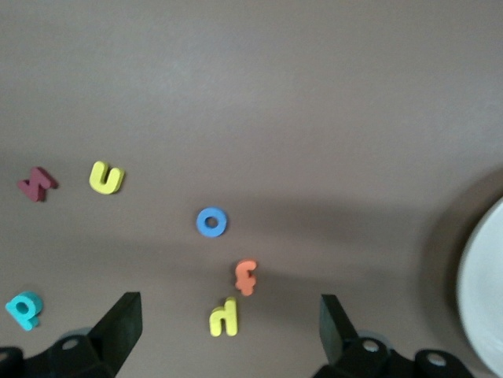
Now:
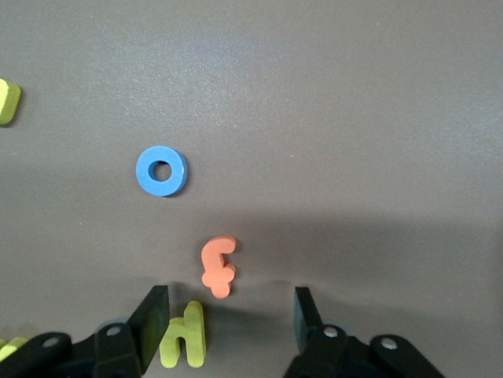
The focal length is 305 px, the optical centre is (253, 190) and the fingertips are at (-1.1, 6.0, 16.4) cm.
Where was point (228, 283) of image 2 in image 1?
[252, 286]
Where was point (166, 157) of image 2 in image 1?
[215, 215]
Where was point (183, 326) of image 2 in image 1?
[224, 311]
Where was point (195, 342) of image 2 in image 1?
[232, 320]
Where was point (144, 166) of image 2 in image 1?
[201, 220]
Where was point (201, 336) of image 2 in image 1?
[235, 317]
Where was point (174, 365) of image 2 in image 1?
[218, 334]
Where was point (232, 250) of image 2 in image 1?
[254, 268]
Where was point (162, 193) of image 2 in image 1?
[211, 235]
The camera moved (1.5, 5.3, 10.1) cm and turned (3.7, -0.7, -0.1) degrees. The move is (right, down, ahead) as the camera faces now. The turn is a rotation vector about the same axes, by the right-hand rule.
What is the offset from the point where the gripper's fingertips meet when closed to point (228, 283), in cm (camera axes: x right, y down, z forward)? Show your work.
In image 1: (252, 286)
Lens distortion: small
Corrected for the turn = (252, 286) rotated by (-3.7, 0.7, 0.1) degrees = (256, 308)
Shift in x = 256 - 228 = 28 px
Pixels from centre = 256 - 253 = 3 px
Depth = (focal length * move right - pixels from centre * move ahead) / shift = (305 * 1.5 - 3 * 10.1) / 28 = (457.5 - 30.3) / 28 = 427.2 / 28 = 15.3 cm
Right of the camera = (x - centre x) * depth / focal length = (228 - 253) * 15.3 / 305 = -1.3 cm
Down from the camera = (y - centre y) * depth / focal length = (283 - 190) * 15.3 / 305 = 4.7 cm
From the fingertips = (right, down, depth) - fingertips = (-1.3, 4.7, 15.3) - (-1.1, 6.0, 16.4) = (-0.2, -1.3, -1.1) cm
Between the fingers? maybe
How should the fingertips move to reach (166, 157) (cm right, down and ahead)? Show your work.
In image 1: (215, 215)
Lens distortion: small
Corrected for the turn = (215, 215) rotated by (-3.7, 0.7, 0.1) degrees = (218, 235)
Shift in y = 235 - 157 = 78 px
Pixels from centre = 235 - 190 = 45 px
Depth = (focal length * move down - pixels from centre * move ahead) / shift = (305 * 5.3 - 45 * 10.1) / 78 = (1616.5 - 454.5) / 78 = 1162 / 78 = 14.9 cm
Right of the camera = (x - centre x) * depth / focal length = (166 - 253) * 14.9 / 305 = -4.3 cm
Down from the camera = (y - centre y) * depth / focal length = (157 - 190) * 14.9 / 305 = -1.6 cm
From the fingertips = (right, down, depth) - fingertips = (-4.3, -1.6, 14.9) - (-1.1, 6.0, 16.4) = (-3.2, -7.6, -1.5) cm
Between the fingers? no
